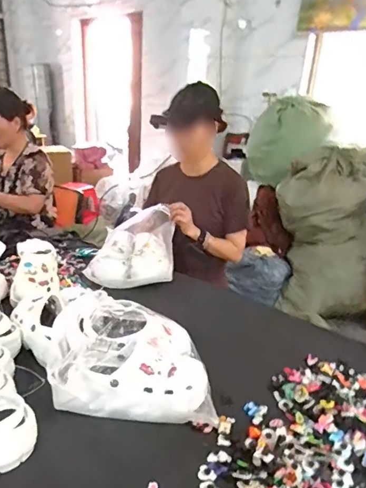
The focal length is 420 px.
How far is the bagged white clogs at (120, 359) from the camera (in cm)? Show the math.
Opposite edges: (44, 366), (204, 365)
Actual size: about 29.9 cm
Size in pixels = sqrt((204 - 44)^2 + (366 - 365)^2) = 160 px
Distance from the camera = focal length * actual size / size in pixels = 420 * 29.9 / 160 = 78.5 cm
